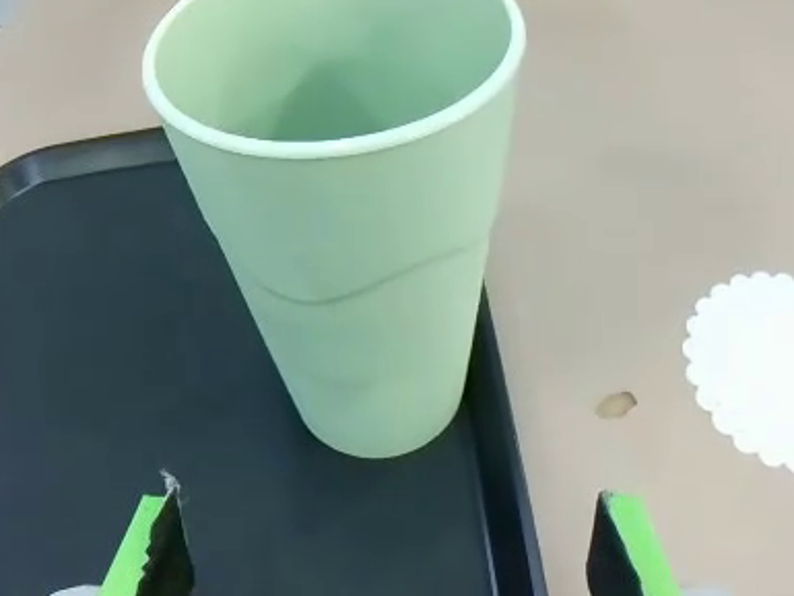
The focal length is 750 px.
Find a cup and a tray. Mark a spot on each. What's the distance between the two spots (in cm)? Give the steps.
Cup: pixel (343, 186), depth ≈ 14.1 cm
Tray: pixel (5, 475), depth ≈ 27.2 cm
Gap across the image ≈ 17.2 cm
Depth gap = 27.2 − 14.1 = 13.1 cm
Distance = √(gap across the image² + depth gap²) = √(17.2² + 13.1²) = 21.6 cm
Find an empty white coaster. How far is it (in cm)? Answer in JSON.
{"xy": [786, 372], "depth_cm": 27.9}
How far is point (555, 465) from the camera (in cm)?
26.5
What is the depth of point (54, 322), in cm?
31.7
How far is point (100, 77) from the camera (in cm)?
43.2
